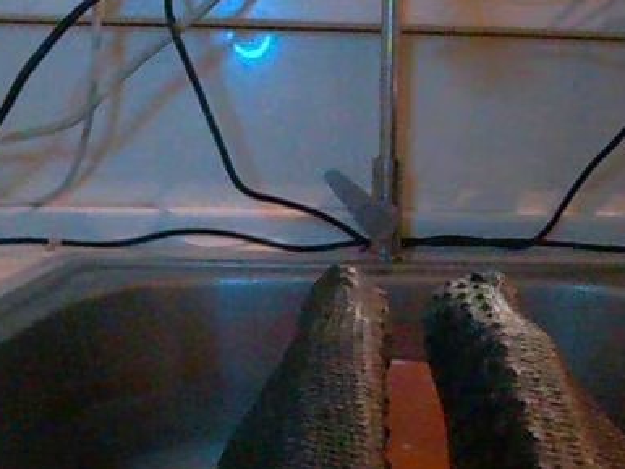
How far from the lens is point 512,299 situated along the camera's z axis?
0.089 metres

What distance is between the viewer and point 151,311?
1.691ft

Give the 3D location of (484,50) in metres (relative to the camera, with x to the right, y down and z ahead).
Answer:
(0.157, -0.167, 0.577)

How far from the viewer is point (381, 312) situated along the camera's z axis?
8.9 centimetres

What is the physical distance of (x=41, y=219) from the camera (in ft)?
2.024

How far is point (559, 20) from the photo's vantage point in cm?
55.1

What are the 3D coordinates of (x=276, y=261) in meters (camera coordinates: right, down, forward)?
(-0.030, 0.023, 0.562)

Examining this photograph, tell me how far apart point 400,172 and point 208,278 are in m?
0.186

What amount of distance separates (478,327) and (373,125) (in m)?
0.529

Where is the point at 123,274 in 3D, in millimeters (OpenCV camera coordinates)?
(-150, 32, 532)

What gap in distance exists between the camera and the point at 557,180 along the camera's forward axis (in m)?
0.603

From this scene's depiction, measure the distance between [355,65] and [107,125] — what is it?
0.233 meters

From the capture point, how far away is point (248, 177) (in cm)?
61.5

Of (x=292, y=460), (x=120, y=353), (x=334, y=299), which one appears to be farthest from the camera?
(x=120, y=353)

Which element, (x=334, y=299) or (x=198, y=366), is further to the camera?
(x=198, y=366)

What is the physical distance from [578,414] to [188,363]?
48.7 centimetres

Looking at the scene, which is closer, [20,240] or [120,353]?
[120,353]

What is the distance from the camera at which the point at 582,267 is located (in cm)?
54.6

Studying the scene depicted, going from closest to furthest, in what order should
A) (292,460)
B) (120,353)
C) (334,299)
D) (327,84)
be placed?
(292,460), (334,299), (120,353), (327,84)

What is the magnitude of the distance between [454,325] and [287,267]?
0.467 meters

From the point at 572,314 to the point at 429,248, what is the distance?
0.147 m

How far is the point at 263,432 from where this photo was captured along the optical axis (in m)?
0.066
